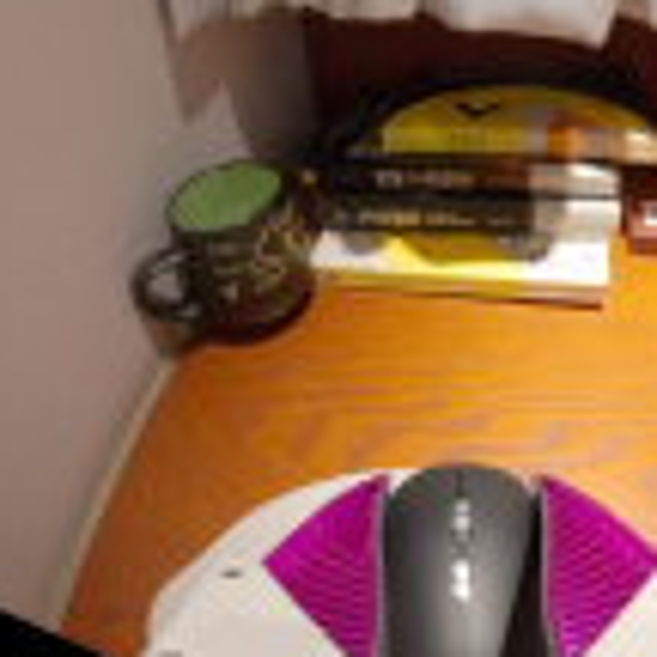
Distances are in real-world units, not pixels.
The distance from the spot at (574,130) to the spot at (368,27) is 9.6 inches.
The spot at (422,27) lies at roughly 17.1 inches from the camera.
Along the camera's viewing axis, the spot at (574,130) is 12.8 inches out.
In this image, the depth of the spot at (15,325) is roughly 9.6 inches.
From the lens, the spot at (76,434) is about 11.6 inches away.
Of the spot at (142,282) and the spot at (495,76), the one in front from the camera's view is the spot at (142,282).
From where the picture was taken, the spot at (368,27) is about 17.9 inches away.
